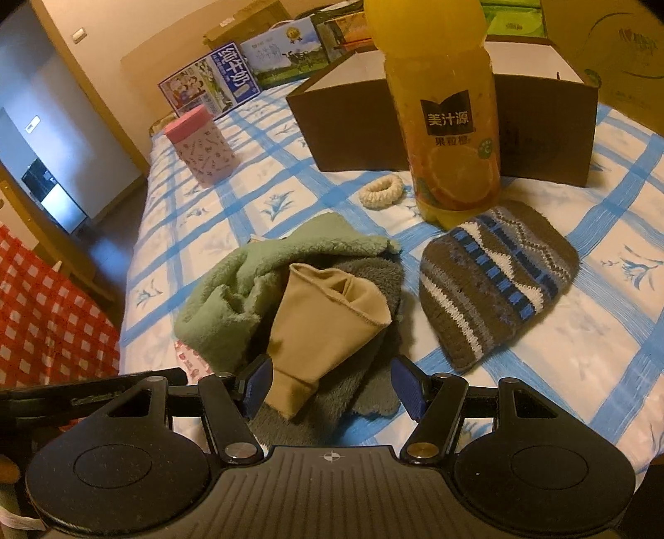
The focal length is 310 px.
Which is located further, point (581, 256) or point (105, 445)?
point (581, 256)

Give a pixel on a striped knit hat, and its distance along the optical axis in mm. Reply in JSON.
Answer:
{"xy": [494, 282], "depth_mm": 195}

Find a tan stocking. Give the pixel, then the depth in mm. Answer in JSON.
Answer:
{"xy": [324, 328], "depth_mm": 181}

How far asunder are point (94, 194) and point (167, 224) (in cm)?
282.3

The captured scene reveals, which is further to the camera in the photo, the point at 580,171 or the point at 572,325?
the point at 580,171

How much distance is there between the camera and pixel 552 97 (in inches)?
7.31

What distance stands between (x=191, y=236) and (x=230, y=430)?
42.1 centimetres

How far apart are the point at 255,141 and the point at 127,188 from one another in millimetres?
2659

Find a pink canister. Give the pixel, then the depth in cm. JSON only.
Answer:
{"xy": [203, 145], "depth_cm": 46.2}

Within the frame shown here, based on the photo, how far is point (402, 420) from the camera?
0.184 meters

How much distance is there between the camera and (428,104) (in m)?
0.184

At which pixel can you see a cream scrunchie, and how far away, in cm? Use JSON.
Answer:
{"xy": [381, 190], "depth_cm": 32.5}

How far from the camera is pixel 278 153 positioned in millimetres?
496

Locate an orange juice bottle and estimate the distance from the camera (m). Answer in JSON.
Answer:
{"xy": [448, 125], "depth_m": 0.190}

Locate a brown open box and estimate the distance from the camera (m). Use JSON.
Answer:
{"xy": [357, 125], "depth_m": 0.316}

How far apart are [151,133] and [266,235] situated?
145.5 cm

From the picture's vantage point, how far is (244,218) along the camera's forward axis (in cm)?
40.0

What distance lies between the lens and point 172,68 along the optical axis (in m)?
1.193

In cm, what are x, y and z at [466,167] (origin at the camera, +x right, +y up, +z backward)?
(10.7, 9.4, -21.5)

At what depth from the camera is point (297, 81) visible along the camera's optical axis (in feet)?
2.731

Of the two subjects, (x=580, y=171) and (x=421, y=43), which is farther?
(x=580, y=171)

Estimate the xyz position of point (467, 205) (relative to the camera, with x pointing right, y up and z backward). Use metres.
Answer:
(0.117, 0.070, -0.242)

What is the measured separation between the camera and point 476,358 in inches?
7.13
